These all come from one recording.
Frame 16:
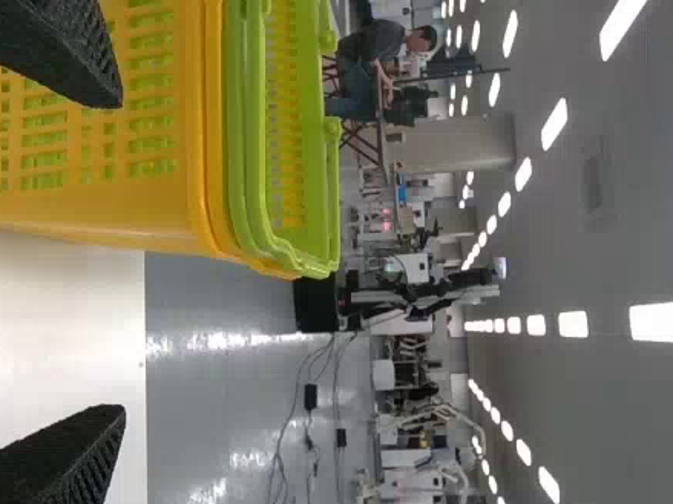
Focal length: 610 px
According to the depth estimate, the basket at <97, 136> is 0.34 m from the camera.
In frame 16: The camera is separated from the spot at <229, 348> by 3.03 m.
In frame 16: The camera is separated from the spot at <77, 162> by 0.34 m.
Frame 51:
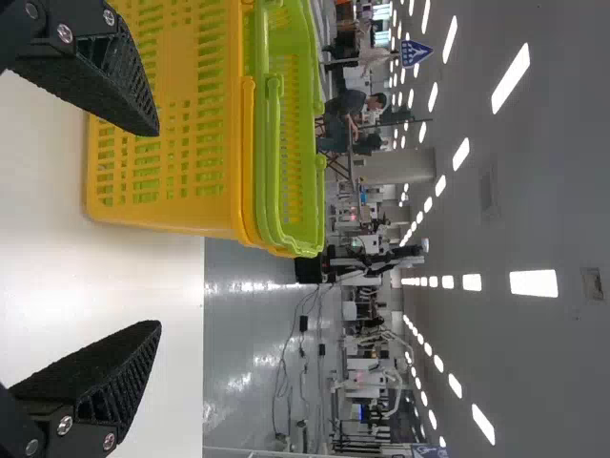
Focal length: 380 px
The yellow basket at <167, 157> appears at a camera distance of 0.35 m.
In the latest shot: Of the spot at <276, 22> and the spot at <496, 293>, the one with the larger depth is the spot at <496, 293>.
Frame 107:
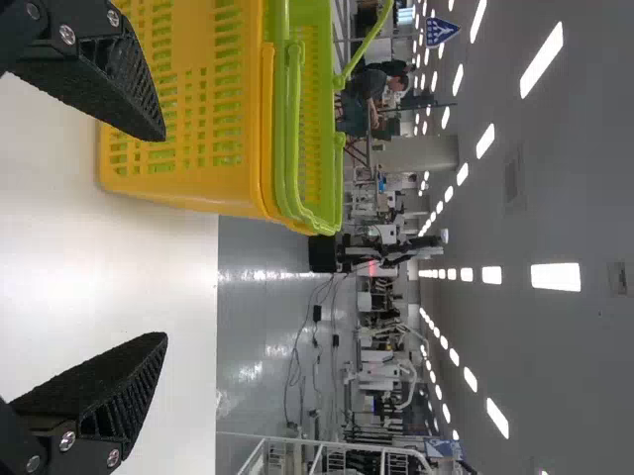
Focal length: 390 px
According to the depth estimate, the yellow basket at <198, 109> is 0.35 m from the camera.
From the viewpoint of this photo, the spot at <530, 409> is 4.78 m away.
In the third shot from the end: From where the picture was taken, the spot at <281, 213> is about 0.55 m away.
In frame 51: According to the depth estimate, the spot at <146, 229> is 0.49 m from the camera.
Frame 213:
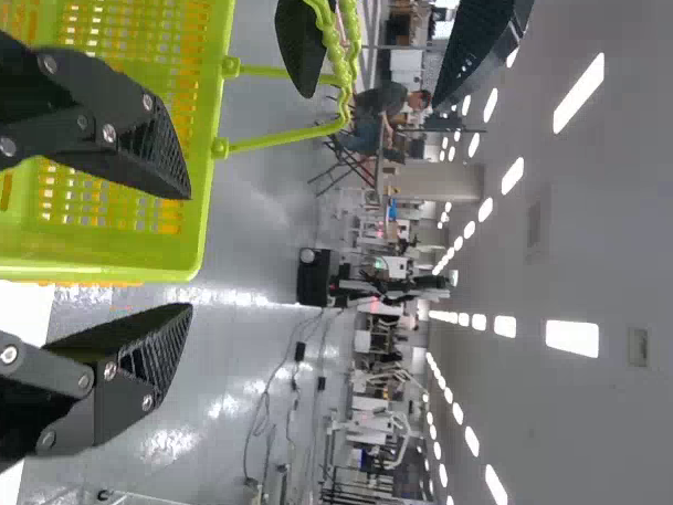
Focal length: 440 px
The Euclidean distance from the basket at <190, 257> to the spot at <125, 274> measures 0.10 m.
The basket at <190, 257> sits 0.42 m from the camera.
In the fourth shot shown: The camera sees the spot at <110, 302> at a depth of 1.67 m.
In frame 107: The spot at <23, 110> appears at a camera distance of 0.32 m.
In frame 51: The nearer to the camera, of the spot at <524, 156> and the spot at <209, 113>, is the spot at <209, 113>.
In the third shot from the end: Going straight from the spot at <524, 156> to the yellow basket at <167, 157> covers 4.65 m.
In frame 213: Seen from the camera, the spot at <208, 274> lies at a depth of 2.47 m.
